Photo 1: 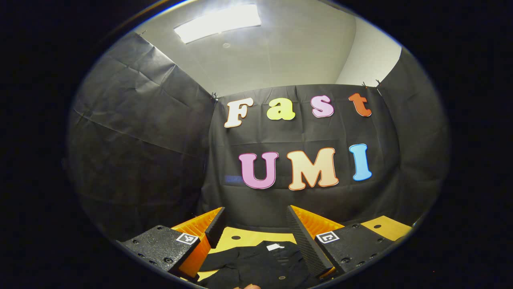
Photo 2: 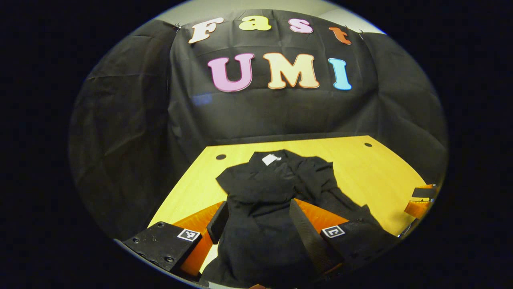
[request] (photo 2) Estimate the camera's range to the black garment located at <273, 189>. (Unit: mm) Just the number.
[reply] 324
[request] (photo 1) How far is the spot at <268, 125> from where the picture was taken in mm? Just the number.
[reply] 963
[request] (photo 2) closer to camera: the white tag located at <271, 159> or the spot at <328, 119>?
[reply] white tag located at <271, 159>
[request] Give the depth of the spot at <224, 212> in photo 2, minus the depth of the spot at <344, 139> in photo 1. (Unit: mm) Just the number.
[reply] -606
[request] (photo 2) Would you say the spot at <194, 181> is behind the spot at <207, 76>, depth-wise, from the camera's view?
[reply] No
